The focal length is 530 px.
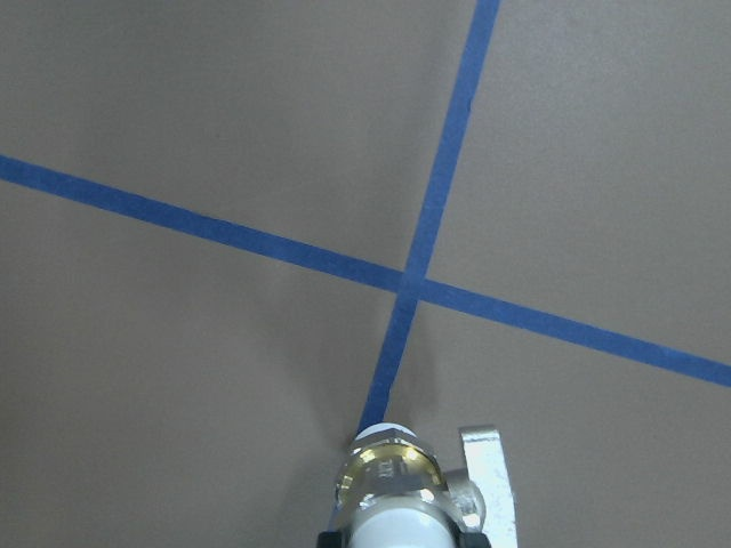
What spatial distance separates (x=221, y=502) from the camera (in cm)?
23.5

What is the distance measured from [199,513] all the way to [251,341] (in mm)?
80

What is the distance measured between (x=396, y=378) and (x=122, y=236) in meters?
0.134

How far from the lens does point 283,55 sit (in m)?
0.227

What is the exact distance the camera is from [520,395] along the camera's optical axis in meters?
0.241

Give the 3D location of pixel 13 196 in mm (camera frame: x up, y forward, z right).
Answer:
(34, 223, -149)

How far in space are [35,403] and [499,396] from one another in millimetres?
203

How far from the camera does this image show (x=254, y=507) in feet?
0.774

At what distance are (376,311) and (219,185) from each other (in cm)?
8.7

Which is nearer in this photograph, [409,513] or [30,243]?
[409,513]

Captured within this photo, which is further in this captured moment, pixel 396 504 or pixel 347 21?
pixel 347 21

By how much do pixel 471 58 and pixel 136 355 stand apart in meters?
0.195

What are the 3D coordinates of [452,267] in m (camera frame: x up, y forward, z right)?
(0.004, 0.236, 0.039)

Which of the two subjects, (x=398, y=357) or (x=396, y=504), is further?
(x=398, y=357)

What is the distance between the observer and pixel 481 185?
9.24 inches

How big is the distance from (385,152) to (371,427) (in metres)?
0.121

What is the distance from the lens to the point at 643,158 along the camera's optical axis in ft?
0.781

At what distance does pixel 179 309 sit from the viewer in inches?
9.05

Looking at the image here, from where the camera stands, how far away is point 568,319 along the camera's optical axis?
0.240m

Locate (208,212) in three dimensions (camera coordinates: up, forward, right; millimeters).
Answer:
(27, 228, -68)

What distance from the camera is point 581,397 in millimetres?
242
